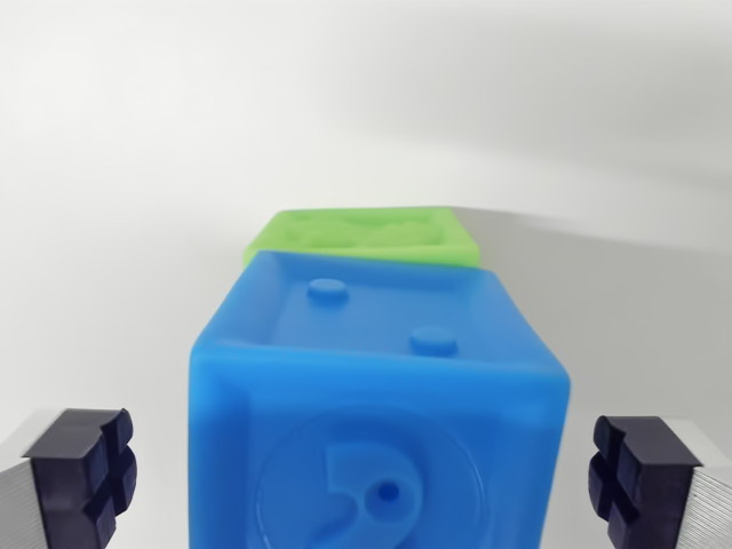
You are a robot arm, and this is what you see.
From the viewpoint of this photo, the spot at pixel (28, 80) is 16.4 cm away.
In the depth comparison of the spot at pixel (446, 263) and the spot at pixel (431, 204), the closer one is the spot at pixel (446, 263).
The depth of the spot at pixel (466, 456) is 8.5 cm.
Seen from the camera, the spot at pixel (134, 284) lies at a depth of 18.1 cm.
The distance from the camera to the spot at pixel (532, 198) is 17.4 cm.
In camera coordinates, the spot at pixel (620, 371) has a depth of 19.0 cm.
